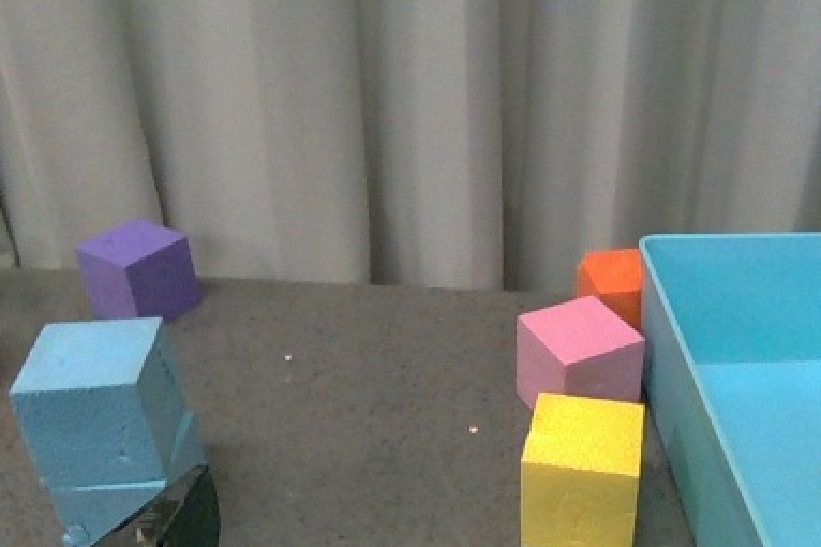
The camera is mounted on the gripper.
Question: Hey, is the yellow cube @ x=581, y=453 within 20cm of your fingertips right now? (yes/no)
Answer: No.

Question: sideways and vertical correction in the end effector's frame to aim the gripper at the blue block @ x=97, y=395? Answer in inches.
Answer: Left: 7.3in, down: 6.5in.

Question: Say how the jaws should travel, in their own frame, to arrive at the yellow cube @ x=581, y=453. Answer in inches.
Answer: Right: 1.7in, down: 8.6in, forward: 10.4in.

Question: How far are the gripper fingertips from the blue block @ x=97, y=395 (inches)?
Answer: 13.5in.

